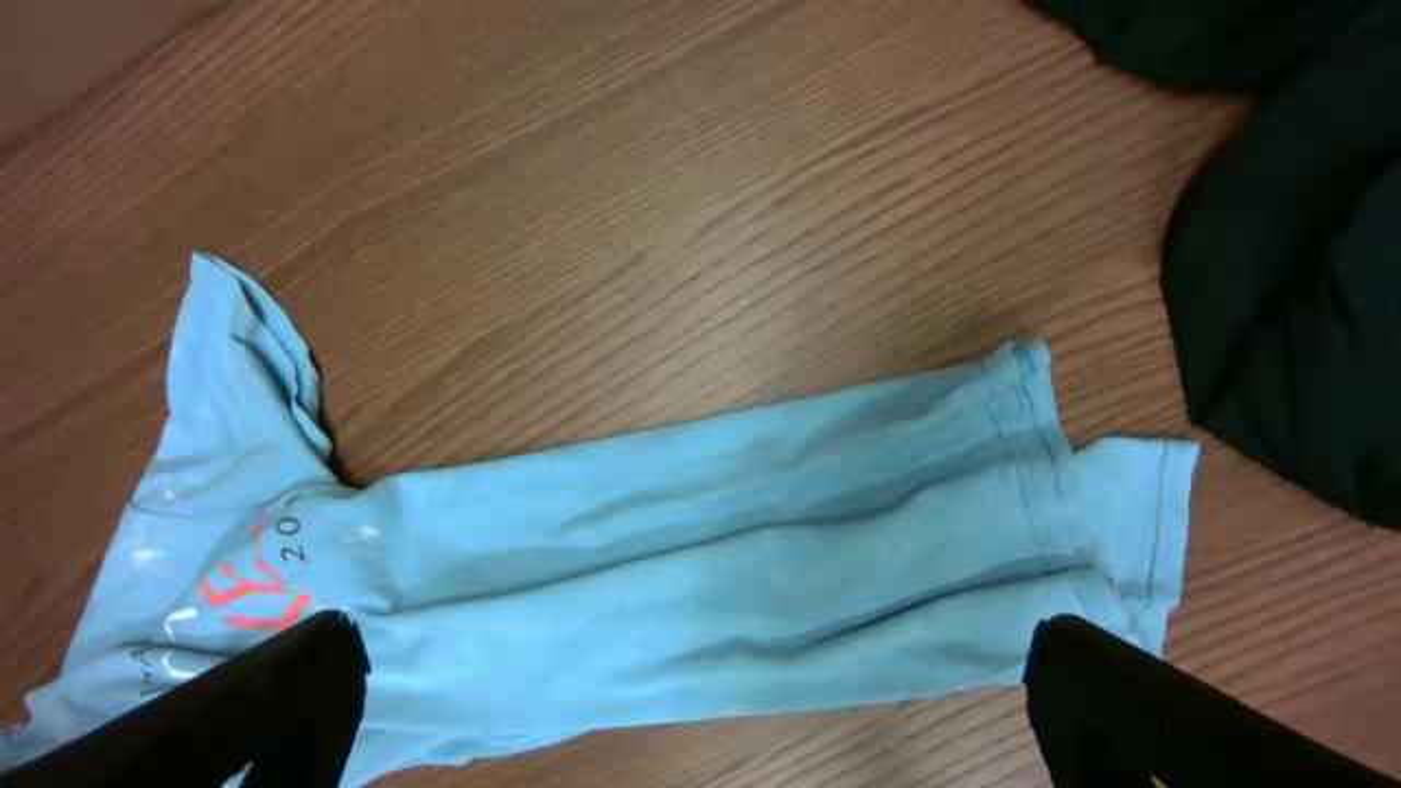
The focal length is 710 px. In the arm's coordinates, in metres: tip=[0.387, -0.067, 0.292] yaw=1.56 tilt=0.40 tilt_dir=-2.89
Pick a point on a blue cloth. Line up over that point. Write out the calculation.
Blue cloth: pixel (804, 554)
Where the gripper would land: (757, 429)
Offset right in the image ≈ 0.027 m
Offset up in the image ≈ -0.070 m
Image right, in the arm's axes = (cos(yaw), sin(yaw)) = (cos(1.56), sin(1.56)) = (0.011, 1.000)
Image up, in the arm's axes = (-sin(yaw), cos(yaw)) = (-1.000, 0.011)
Move = offset right × image right + offset up × image up = 0.027 × (0.011, 1.000) + (-0.070) × (-1.000, 0.011) = (0.070, 0.026) m
Goal = tip + move = (0.387, -0.067) + (0.070, 0.026) = (0.457, -0.041) m
Distance to move = √(0.070² + 0.026²) = 0.075 m
Already lined up (within 0.02 m)? 0.075 ≥ 0.02, so no
